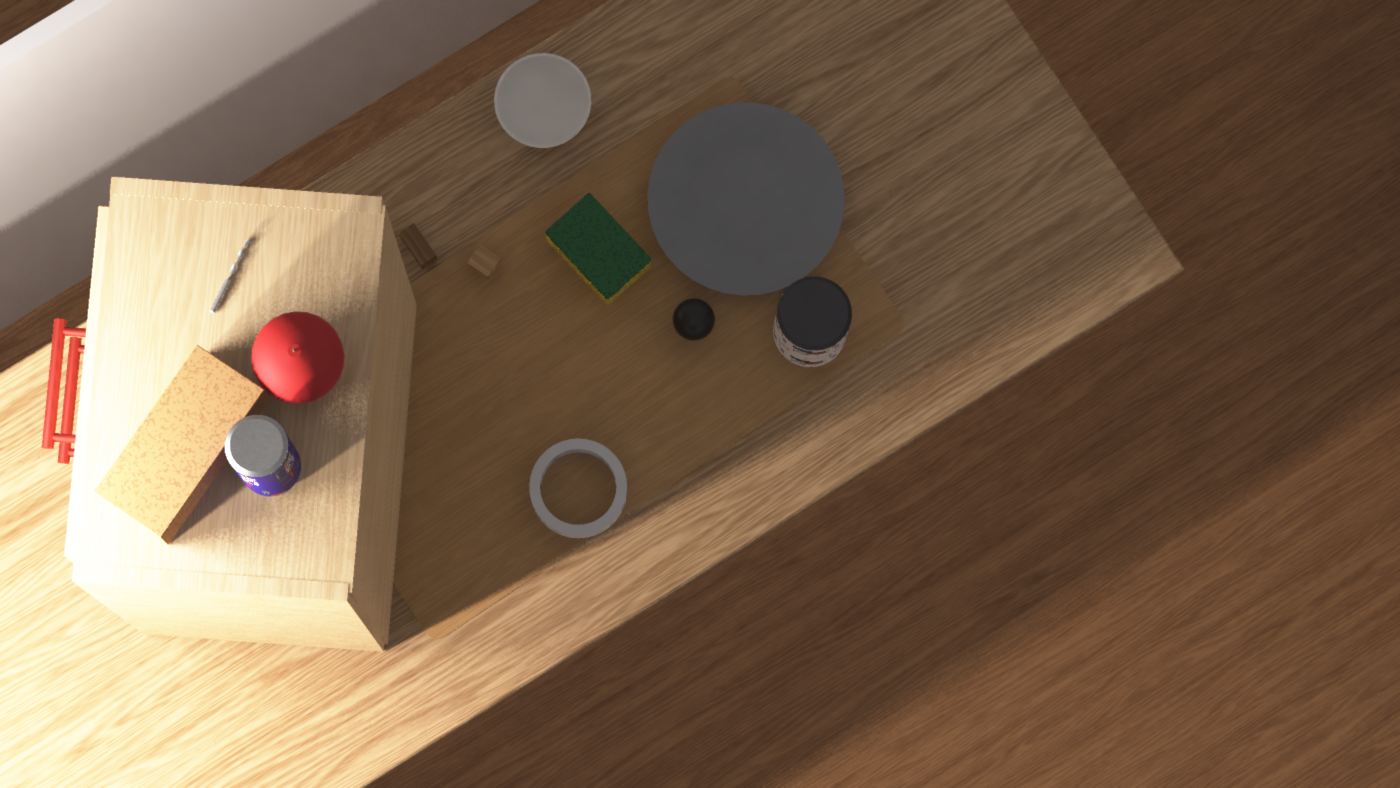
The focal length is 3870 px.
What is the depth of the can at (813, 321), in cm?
376.5
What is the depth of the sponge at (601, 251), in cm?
391.0
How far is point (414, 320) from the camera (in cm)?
388.7
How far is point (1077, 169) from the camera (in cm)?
393.8
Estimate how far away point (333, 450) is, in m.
3.38
